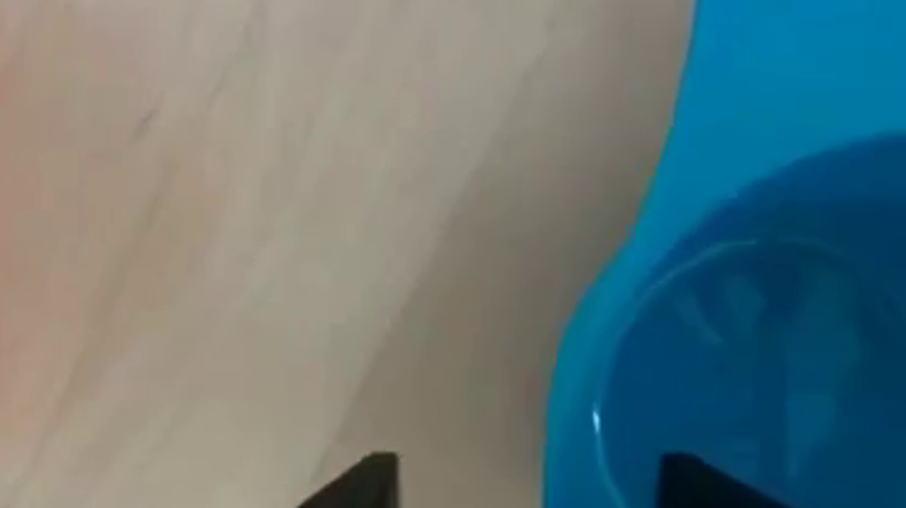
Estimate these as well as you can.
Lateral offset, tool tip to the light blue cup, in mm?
66 mm right.
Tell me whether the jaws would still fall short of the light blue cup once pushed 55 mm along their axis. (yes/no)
No
